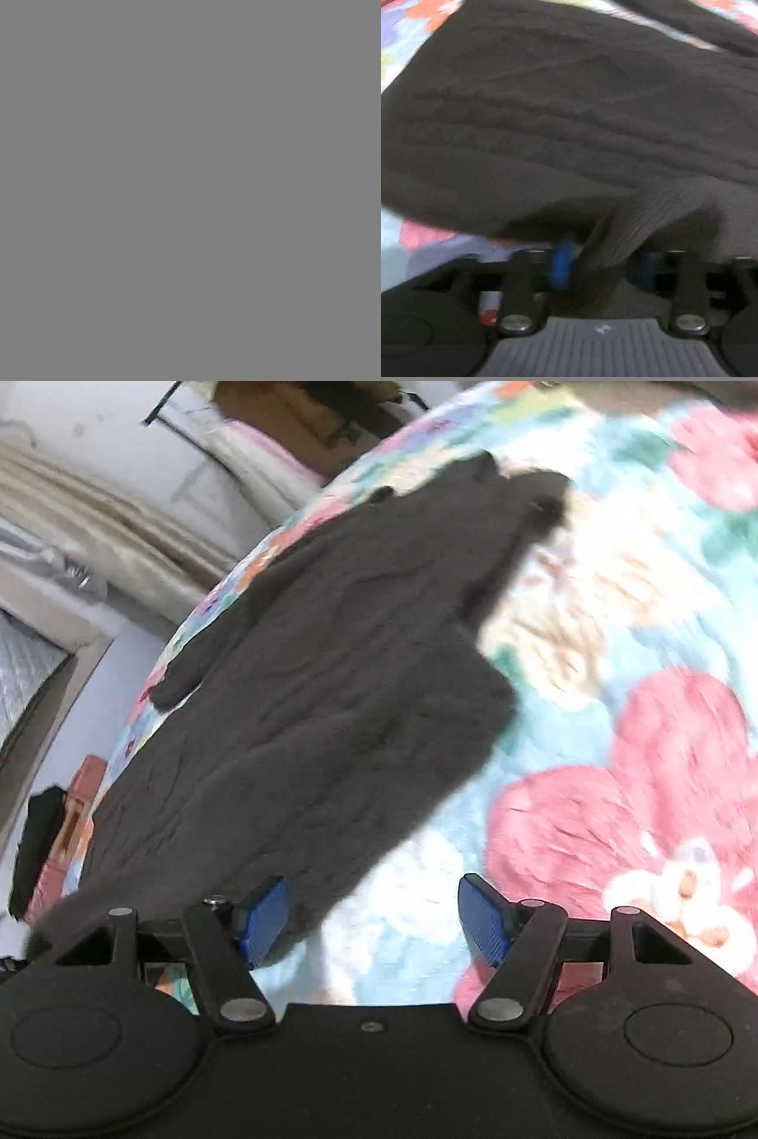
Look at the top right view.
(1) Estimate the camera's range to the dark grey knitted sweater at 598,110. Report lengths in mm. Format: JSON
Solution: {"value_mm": 265}
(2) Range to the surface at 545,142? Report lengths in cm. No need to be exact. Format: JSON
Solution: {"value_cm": 24}
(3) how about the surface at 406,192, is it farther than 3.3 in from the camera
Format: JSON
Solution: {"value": true}
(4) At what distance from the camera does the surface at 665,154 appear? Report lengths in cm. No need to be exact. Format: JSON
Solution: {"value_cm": 25}
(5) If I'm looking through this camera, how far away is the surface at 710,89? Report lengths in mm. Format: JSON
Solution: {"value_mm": 309}
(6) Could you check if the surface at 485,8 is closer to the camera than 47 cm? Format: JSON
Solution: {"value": true}
